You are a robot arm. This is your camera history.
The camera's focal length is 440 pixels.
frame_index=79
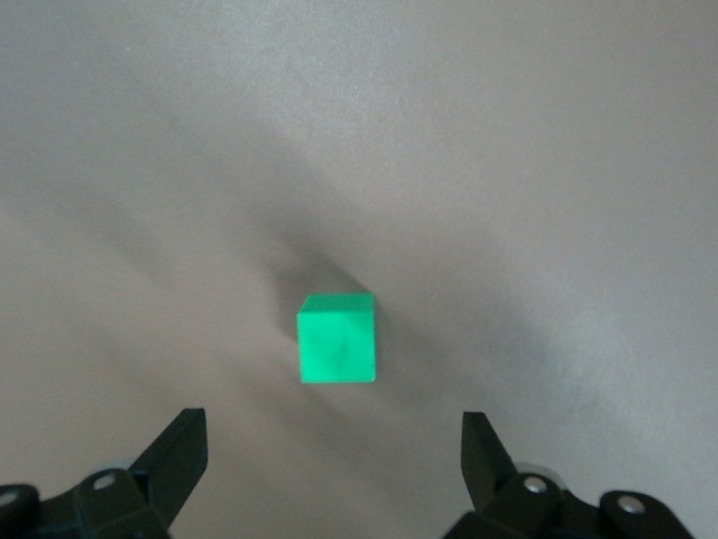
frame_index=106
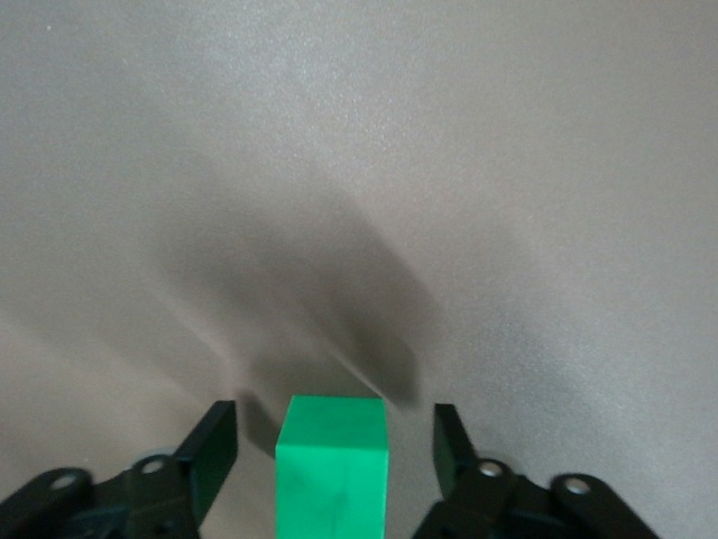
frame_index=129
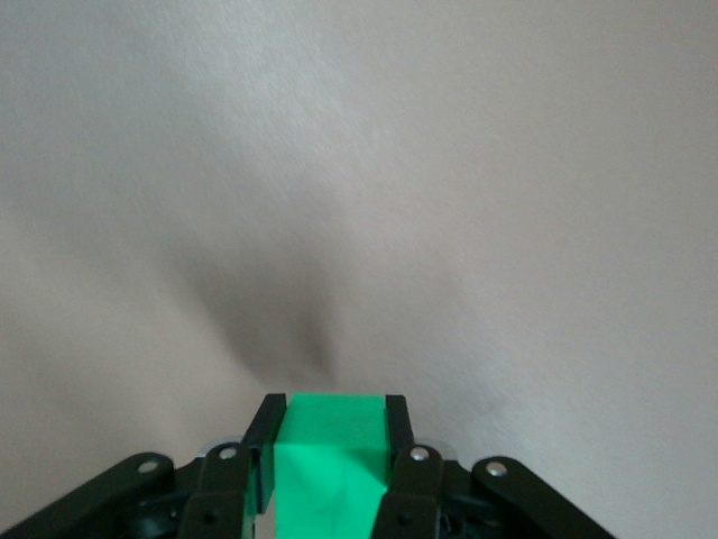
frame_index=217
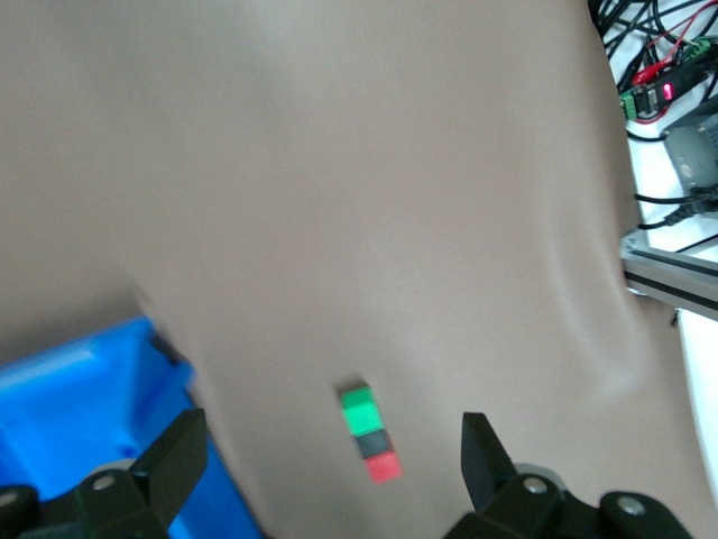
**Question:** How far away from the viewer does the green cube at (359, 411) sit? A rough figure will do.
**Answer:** approx. 49 centimeters

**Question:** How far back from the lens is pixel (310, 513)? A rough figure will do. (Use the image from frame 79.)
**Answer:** approx. 25 centimeters

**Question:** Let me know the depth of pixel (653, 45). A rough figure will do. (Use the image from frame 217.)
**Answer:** approx. 45 centimeters

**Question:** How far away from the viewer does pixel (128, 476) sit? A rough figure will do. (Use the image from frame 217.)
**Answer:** approx. 11 centimeters

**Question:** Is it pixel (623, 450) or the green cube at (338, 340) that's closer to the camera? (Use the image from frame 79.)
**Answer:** the green cube at (338, 340)

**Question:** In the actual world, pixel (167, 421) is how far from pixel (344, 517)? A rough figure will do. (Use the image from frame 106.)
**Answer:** approx. 8 centimeters

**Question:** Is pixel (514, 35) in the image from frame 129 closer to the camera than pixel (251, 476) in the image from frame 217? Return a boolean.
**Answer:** true

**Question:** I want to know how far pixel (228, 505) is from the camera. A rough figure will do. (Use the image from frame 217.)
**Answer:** approx. 46 centimeters

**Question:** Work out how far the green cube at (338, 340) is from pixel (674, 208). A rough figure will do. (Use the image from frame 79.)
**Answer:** approx. 17 centimeters

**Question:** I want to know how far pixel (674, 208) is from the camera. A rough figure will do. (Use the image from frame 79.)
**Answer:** approx. 21 centimeters

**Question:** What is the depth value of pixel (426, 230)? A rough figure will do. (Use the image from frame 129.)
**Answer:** approx. 19 centimeters

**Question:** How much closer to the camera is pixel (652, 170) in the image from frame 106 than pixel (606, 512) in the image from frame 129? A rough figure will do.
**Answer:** 8 centimeters

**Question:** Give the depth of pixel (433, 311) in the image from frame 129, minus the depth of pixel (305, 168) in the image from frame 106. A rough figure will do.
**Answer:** 6 centimeters

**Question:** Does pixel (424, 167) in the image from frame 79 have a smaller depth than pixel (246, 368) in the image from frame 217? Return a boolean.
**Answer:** true

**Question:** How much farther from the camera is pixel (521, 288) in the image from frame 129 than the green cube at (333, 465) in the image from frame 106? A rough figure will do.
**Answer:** 8 centimeters

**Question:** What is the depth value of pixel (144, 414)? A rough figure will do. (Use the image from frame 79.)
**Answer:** approx. 24 centimeters

